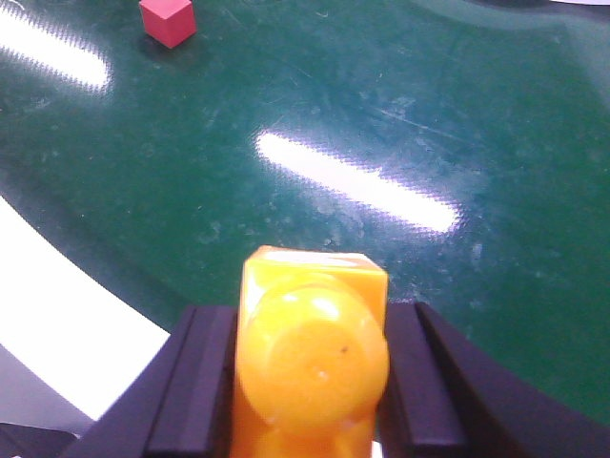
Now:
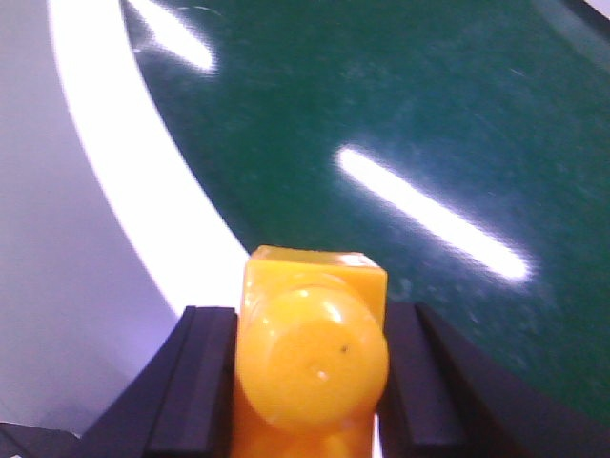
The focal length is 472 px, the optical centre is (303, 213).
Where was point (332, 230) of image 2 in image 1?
[151, 188]
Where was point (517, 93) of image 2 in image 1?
[329, 34]
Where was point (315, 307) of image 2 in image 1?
moved
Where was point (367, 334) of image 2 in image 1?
moved
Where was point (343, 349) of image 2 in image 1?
moved
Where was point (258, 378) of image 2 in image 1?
moved
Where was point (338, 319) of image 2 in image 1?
moved
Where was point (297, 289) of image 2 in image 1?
moved
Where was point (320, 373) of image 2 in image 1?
moved
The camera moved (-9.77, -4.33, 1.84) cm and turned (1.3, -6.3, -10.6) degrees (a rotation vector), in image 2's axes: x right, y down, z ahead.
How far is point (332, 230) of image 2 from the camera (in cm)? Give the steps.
In image 1: (151, 188)
Lens distortion: small
With the camera's turn undone = (151, 188) rotated by (-1.3, 6.3, 10.6) degrees = (212, 177)
Parallax in x = 212 - 332 = -120 px
Pixels from centre = 212 - 303 = -91 px
Depth = (focal length * move right - pixels from centre * move ahead) / parallax = (472 * (-9.77) - (-91) * 1.84) / (-120) = (-4611.44 - (-167.44)) / (-120) = -4444 / (-120) = 37.0 cm
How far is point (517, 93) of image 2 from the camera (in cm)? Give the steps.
In image 1: (329, 34)
Lens distortion: small
With the camera's turn undone = (329, 34) rotated by (-1.3, 6.3, 10.6) degrees = (413, 56)
Parallax in x = 413 - 517 = -104 px
Pixels from centre = 413 - 303 = 110 px
Depth = (focal length * move right - pixels from centre * move ahead) / parallax = (472 * (-9.77) - 110 * 1.84) / (-104) = (-4611.44 - 202.4) / (-104) = -4813.84 / (-104) = 46.3 cm
